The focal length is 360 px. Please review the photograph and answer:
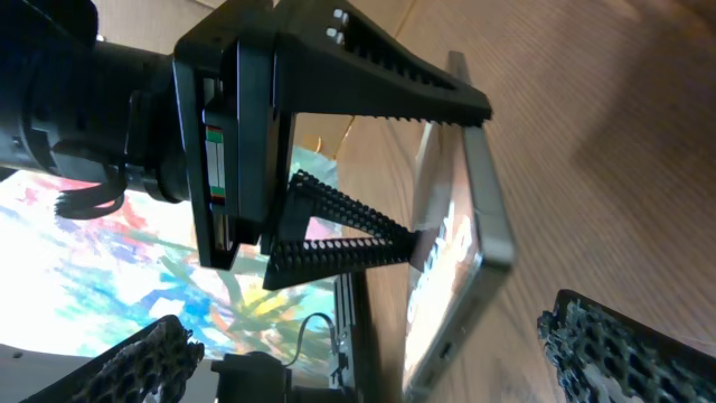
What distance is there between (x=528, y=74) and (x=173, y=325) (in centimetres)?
32.1

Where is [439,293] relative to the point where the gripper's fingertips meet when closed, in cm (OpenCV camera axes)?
(2.4, -0.9, 0.6)

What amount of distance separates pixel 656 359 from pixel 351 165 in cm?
63.5

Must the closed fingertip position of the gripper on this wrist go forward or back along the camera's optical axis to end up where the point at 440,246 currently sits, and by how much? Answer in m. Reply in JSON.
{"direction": "forward", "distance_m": 0.021}

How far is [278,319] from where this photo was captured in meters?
1.283

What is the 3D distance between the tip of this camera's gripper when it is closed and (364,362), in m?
0.346

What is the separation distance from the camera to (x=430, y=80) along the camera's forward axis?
0.127 m

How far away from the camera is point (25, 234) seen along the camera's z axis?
37.31 inches

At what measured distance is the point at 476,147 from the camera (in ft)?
0.365

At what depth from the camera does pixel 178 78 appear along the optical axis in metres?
0.095

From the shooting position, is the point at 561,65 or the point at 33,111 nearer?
the point at 33,111

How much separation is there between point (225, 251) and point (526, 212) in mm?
215

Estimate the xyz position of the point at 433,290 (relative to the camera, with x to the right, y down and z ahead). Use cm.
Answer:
(2.4, 2.7, 11.0)

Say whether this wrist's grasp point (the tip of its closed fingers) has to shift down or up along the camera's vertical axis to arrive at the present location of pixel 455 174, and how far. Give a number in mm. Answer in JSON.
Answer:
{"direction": "up", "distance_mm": 43}

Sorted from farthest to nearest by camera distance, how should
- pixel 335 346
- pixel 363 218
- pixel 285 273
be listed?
pixel 335 346 > pixel 363 218 > pixel 285 273

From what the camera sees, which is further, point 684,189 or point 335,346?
point 335,346

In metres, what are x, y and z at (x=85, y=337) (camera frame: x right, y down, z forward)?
(-0.943, 0.482, 1.259)

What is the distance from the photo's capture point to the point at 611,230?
0.675ft

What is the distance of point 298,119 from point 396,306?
49.0 cm

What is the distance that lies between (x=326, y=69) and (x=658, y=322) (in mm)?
196

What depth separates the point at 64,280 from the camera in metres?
1.070

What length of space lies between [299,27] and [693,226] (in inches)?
7.85

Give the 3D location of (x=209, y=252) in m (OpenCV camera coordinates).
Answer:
(-0.058, 0.021, 0.146)

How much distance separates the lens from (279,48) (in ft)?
0.293

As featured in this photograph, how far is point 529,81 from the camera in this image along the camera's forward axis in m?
0.302

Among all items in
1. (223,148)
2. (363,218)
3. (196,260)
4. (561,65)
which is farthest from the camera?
(196,260)

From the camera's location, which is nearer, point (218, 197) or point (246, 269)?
point (218, 197)
